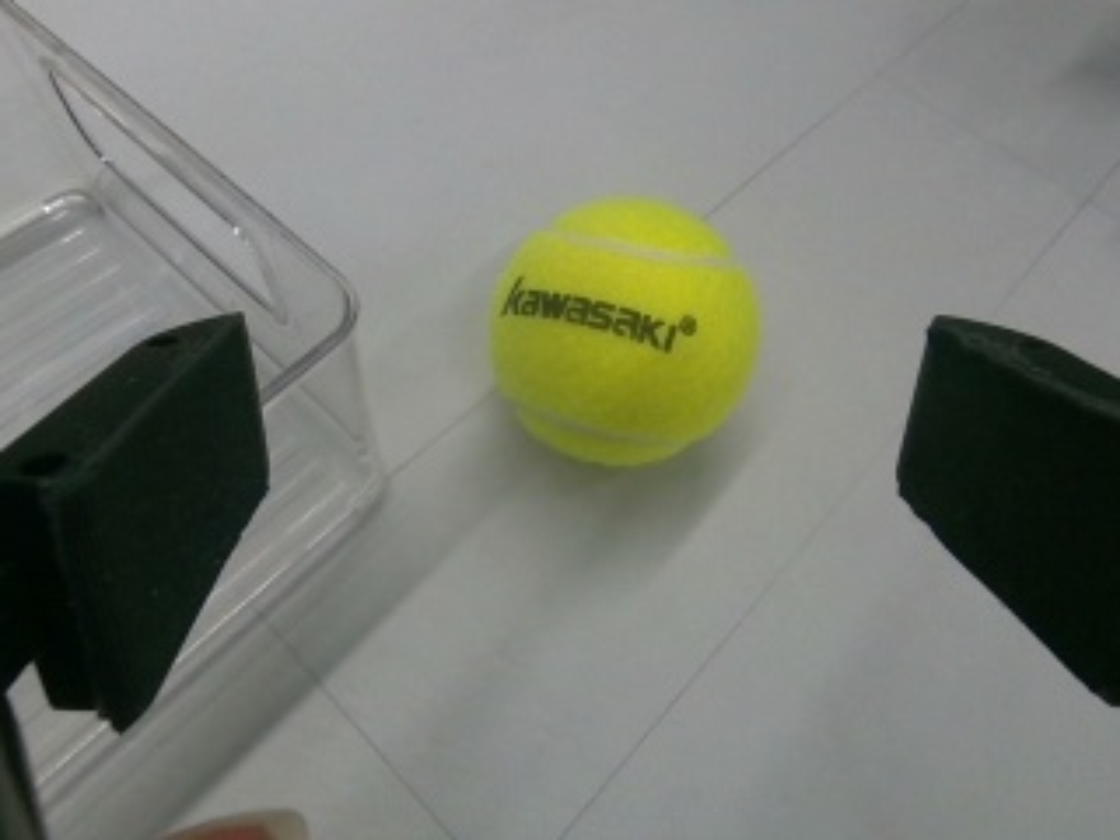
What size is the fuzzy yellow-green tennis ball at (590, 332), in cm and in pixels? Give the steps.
True span ≈ 6.2 cm
Endpoints: (491, 332), (757, 332)
Span in pixels = 757 - 491 = 266 px
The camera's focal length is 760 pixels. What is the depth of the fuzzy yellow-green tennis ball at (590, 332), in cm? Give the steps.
Distance = focal length × true span / span in pixels = 760 × 6.2 / 266 = 17.7 cm
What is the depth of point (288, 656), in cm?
17.8
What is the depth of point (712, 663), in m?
0.186
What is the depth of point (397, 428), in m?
0.209
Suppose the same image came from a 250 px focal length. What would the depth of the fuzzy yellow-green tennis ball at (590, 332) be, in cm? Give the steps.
Distance = focal length × true span / span in pixels = 250 × 6.2 / 266 = 5.8 cm
